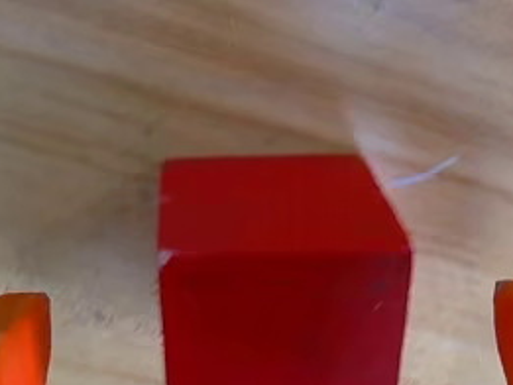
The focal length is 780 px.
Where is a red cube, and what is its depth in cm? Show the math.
Location: (282, 248)
Opposite edges: (162, 303), (407, 298)
Span in the image = √((407 - 162)² + (303 - 298)²) = 245 px
True span ≈ 3.8 cm
Distance from the camera = focal length · true span / span in the image = 780 · 3.8 / 245 = 12.1 cm
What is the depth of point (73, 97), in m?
0.145
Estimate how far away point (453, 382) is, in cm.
18.4
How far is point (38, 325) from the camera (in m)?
0.133
